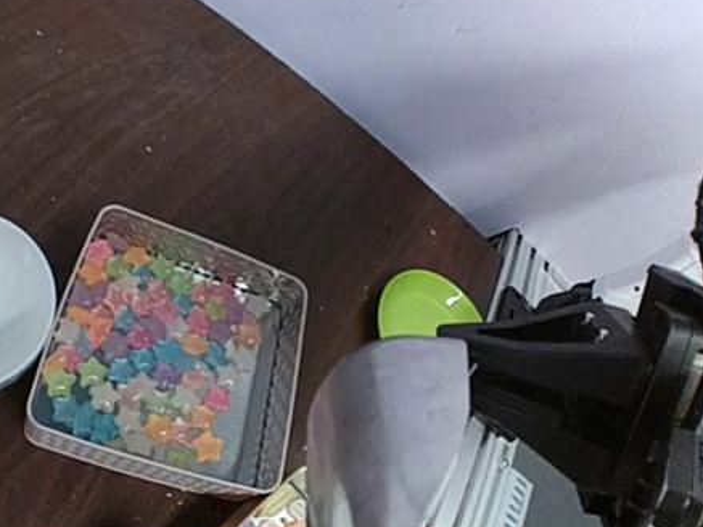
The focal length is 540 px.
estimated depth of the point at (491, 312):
62.9 centimeters
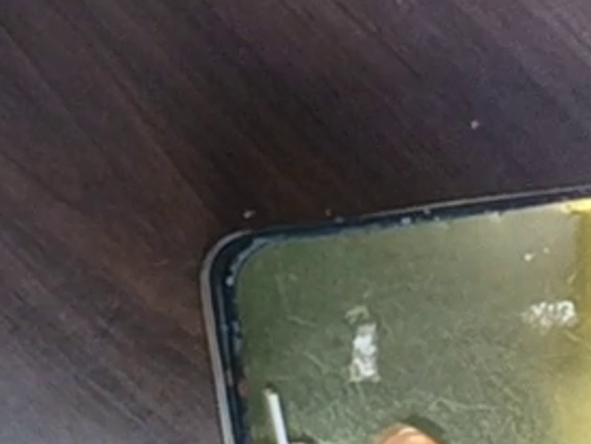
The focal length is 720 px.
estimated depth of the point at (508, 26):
25.1 centimeters
